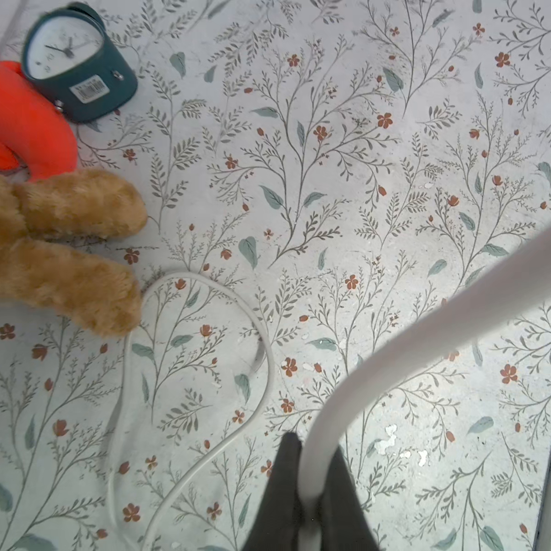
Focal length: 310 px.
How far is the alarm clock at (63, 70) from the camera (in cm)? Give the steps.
True span ≈ 8.3 cm
Edges: (35, 88), (112, 42)
Span in the image = √((112 − 35)² + (88 − 42)²) = 90 px
Distance from the camera = focal length × true span / span in the image = 310 × 8.3 / 90 = 28.6 cm
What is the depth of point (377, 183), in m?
0.342
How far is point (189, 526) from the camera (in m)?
0.298
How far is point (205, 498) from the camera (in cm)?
30.1
